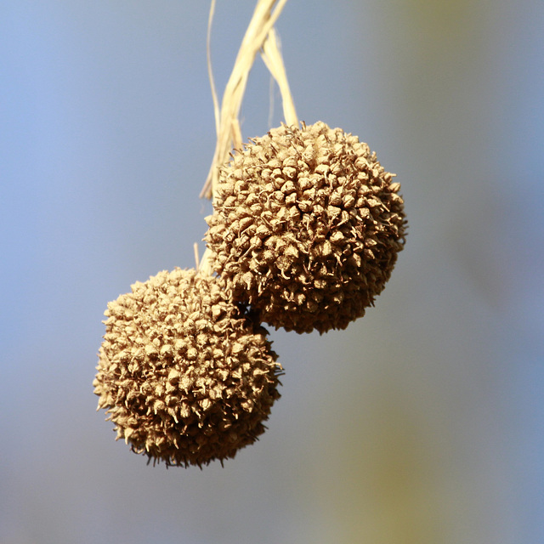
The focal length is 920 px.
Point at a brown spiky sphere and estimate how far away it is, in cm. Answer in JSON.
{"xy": [306, 227], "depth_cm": 11.8}
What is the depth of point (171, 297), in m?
0.125
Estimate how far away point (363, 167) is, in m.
0.121
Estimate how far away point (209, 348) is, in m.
0.121
